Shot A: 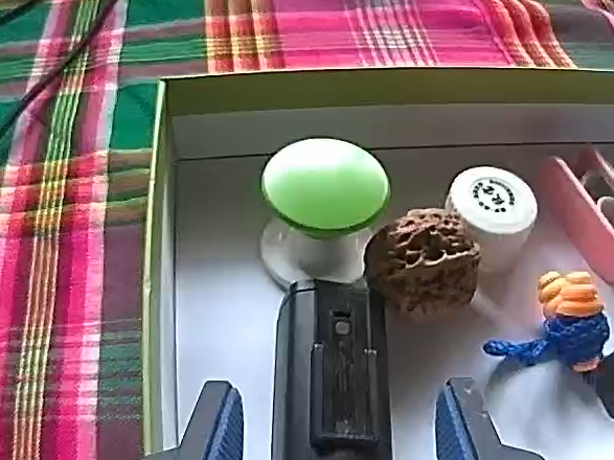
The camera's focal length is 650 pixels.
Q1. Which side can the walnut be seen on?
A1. Right.

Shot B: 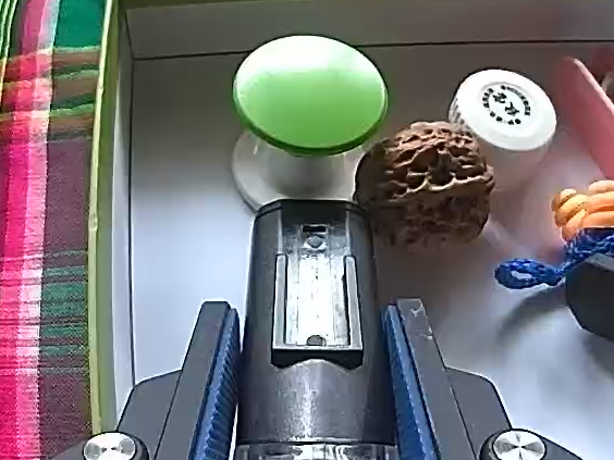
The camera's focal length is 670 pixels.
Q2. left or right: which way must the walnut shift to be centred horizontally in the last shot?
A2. Left.

